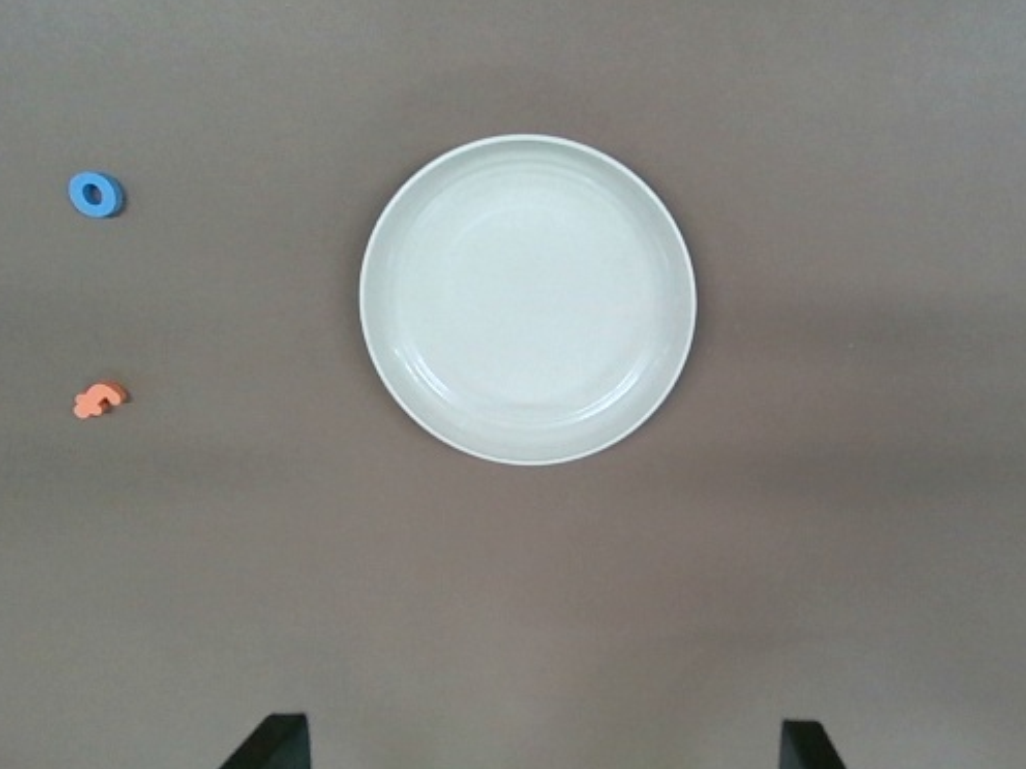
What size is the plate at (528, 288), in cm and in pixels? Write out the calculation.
True span ≈ 19.6 cm
Edge pixels: (360, 299), (693, 299)
Apparent span = 693 - 360 = 333 px
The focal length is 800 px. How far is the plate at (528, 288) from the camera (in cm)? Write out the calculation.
Distance from the camera = focal length · true span / apparent span = 800 · 19.6 / 333 = 47.1 cm
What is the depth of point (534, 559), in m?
0.565
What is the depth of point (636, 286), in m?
0.490
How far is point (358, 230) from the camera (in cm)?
47.3
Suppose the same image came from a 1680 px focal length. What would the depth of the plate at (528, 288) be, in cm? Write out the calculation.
Distance from the camera = focal length · true span / apparent span = 1680 · 19.6 / 333 = 98.9 cm
